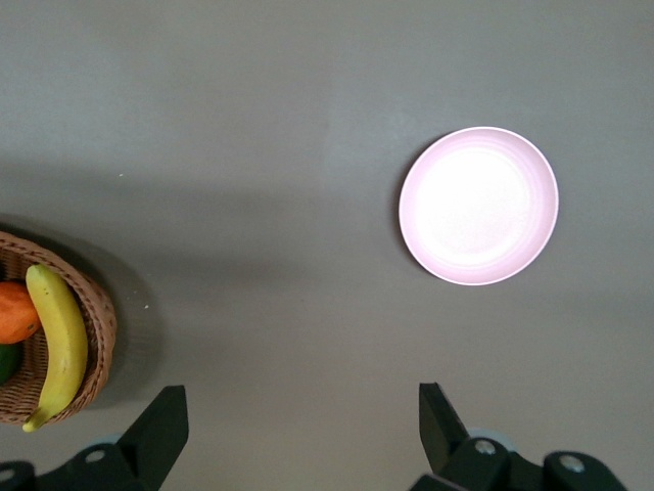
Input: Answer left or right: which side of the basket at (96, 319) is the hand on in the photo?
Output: right
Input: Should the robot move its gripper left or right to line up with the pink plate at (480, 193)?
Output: right
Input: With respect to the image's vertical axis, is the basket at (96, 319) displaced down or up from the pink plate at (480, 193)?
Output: down
